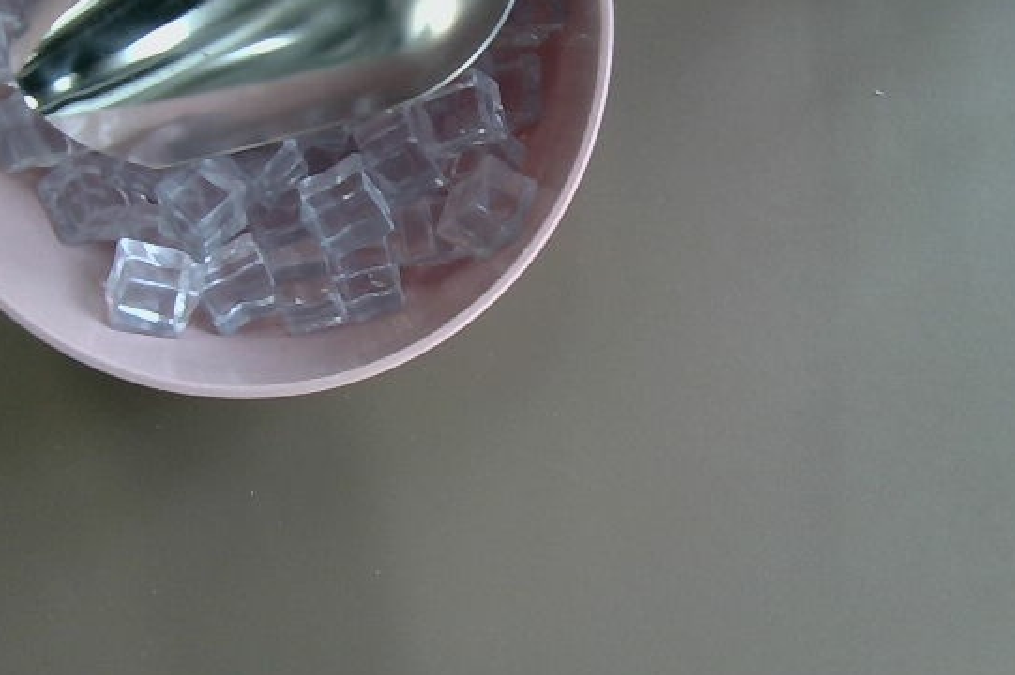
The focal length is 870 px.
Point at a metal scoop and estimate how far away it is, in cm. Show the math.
Pixel: (231, 21)
Opposite edges: (27, 29), (496, 29)
Size in pixels = 496 - 27 = 469 px
True size ≈ 13.4 cm
Depth = focal length · true size / size in pixels = 870 · 13.4 / 469 = 24.9 cm
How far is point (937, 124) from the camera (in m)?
0.336
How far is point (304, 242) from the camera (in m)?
0.280
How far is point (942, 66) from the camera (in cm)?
33.5
